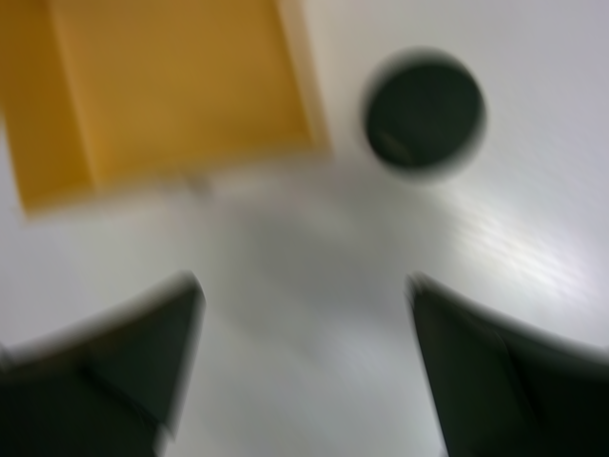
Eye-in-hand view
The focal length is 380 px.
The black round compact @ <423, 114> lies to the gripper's right.
